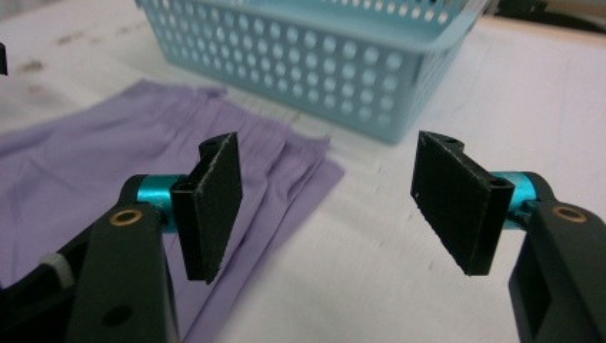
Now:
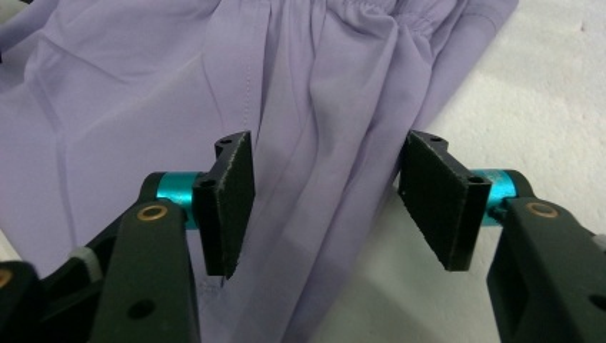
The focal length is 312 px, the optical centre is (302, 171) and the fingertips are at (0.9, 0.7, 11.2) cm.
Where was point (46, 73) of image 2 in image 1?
[23, 185]
